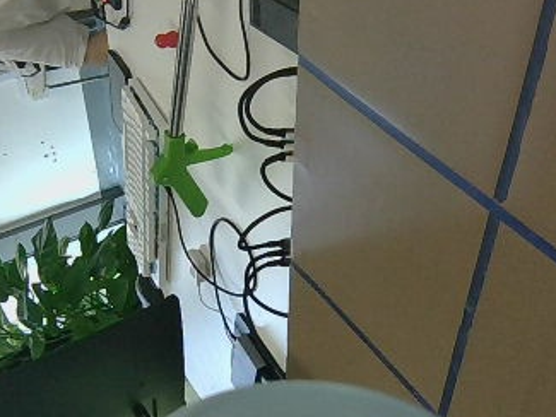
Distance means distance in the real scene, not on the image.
A straight line from the spot at pixel 137,19 to the spot at pixel 315,64 would be 57.9 cm long.
The Euclidean distance from the spot at pixel 327,0 to the spot at pixel 512,402 measures 33.8 cm.
The photo places the spot at pixel 430,270 at a depth of 63.3 cm.
As the crow flies, the spot at pixel 430,270 to the spot at pixel 257,118 is 34.4 cm.
From the lens, the spot at pixel 368,41 is about 60.4 cm away.
Measured from the camera, the farther of the spot at pixel 257,118 and the spot at pixel 137,19 is the spot at pixel 137,19.
Judging by eye, the spot at pixel 315,64 is 67.6 cm from the camera.
